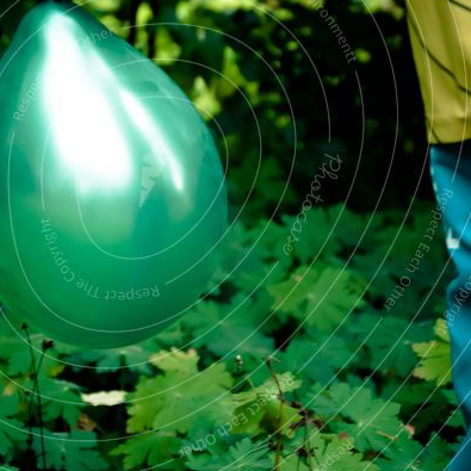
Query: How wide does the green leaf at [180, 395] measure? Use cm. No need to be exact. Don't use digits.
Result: Ten centimetres.
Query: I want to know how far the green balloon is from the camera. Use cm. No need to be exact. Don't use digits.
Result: One hundred nineteen centimetres.
